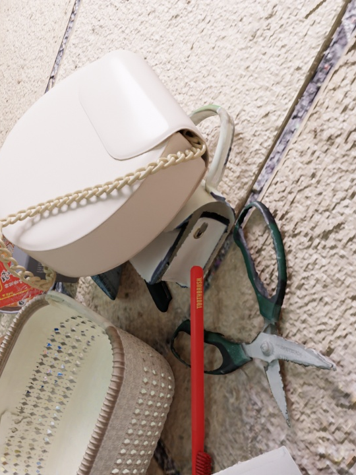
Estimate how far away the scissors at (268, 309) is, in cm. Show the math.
Edges: (266, 206), (178, 360)
Actual size across the line of sight ~ 16.2 cm
Size in the image = sqrt((266 - 178)**2 + (360 - 206)**2) = 177 px
Focal length ~ 600 px
Distance from the camera = focal length * actual size / size in the image = 600 * 16.2 / 177 = 54.9 cm
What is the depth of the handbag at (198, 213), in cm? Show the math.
Edges: (226, 110), (152, 285)
Actual size across the line of sight ~ 19.2 cm
Size in the image = sqrt((226 - 152)**2 + (285 - 110)**2) = 190 px
Distance from the camera = focal length * actual size / size in the image = 600 * 19.2 / 190 = 60.6 cm
